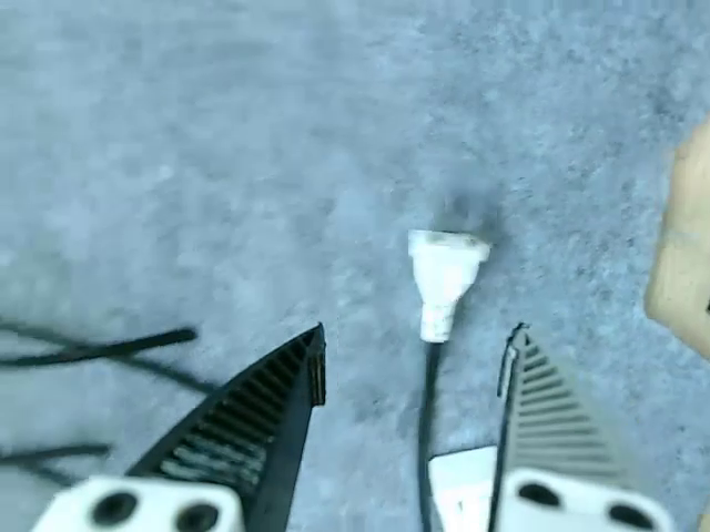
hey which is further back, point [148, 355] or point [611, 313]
Point [148, 355]
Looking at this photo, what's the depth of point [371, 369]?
20.5 centimeters
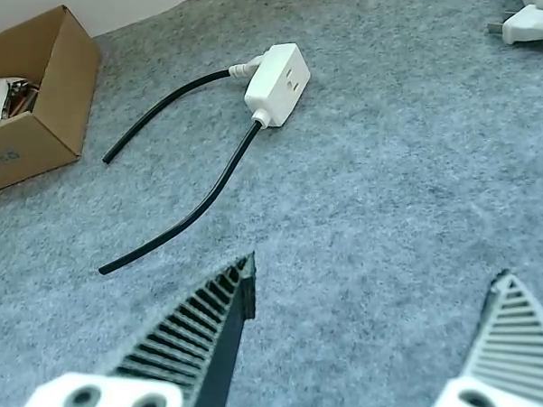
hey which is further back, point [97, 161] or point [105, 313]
Point [97, 161]
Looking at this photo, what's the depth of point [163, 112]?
38.3 centimeters
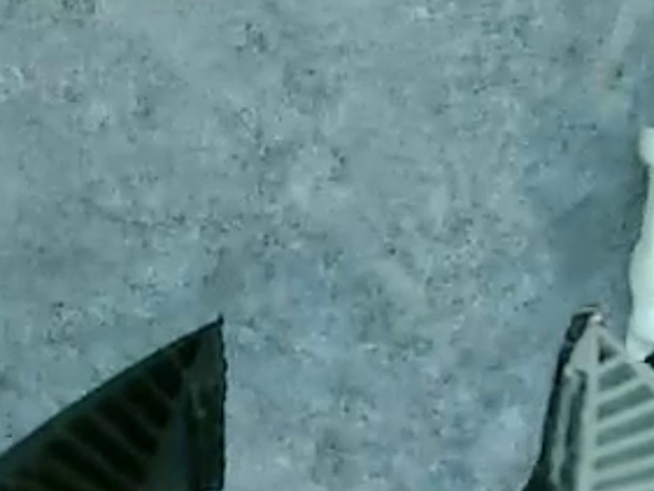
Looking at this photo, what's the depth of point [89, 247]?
18.6 centimeters
